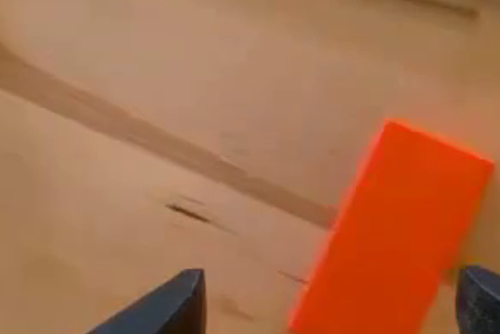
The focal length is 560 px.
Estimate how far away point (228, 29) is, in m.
0.17
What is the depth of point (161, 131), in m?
0.18
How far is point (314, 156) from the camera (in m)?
0.16
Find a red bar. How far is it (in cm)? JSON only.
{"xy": [394, 249], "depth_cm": 14.0}
